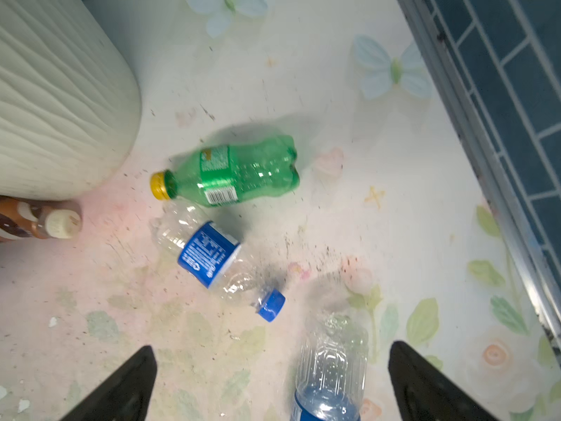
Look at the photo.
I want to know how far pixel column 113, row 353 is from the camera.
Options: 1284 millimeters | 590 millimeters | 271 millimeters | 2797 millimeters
271 millimeters

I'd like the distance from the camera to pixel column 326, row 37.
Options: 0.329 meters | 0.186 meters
0.329 meters

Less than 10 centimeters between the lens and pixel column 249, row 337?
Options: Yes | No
No

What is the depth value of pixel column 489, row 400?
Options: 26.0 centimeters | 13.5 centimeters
26.0 centimeters

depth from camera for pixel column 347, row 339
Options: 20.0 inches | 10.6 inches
10.6 inches

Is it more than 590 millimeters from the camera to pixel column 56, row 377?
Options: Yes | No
No

